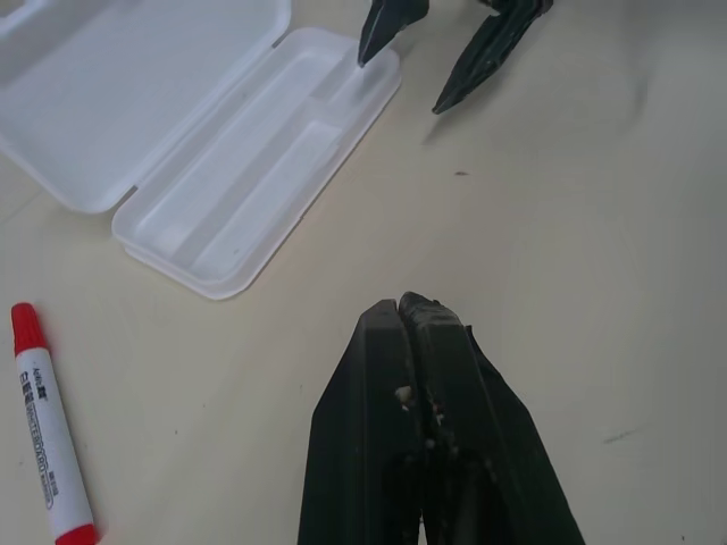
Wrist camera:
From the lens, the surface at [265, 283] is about 24.0 cm away.
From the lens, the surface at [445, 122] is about 28.3 cm away.
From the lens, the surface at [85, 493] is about 20.4 cm away.
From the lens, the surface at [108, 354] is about 23.4 cm away.
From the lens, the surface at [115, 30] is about 23.8 cm away.
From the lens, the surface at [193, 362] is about 22.7 cm away.
